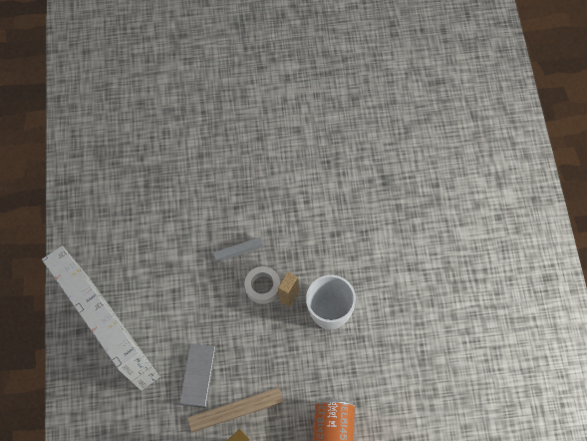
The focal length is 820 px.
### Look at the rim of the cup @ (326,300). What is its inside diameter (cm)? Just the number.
6.0

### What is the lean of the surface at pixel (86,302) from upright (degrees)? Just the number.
90

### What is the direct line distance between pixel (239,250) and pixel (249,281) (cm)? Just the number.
5.2

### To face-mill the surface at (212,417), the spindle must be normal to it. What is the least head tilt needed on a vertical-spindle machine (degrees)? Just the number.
1

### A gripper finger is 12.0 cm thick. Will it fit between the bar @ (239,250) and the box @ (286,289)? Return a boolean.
False

